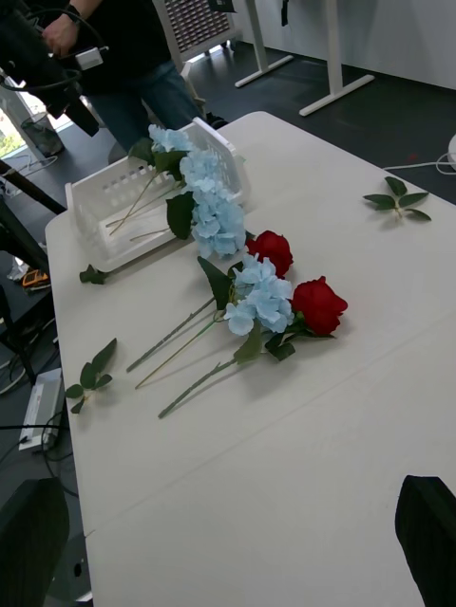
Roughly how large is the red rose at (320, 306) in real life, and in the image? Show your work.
Real span ~ 7.6 cm
Edges: (301, 285), (337, 325)
Apparent span = sqrt((337 - 301)**2 + (325 - 285)**2) = 54 px
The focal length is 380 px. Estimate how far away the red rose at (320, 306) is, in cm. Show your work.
Depth = focal length * real span / apparent span = 380 * 7.6 / 54 = 53.5 cm
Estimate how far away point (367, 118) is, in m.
2.308
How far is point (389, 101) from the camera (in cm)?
233.8
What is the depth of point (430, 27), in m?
2.072
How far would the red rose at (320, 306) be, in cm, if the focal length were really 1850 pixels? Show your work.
Depth = focal length * real span / apparent span = 1850 * 7.6 / 54 = 260.4 cm
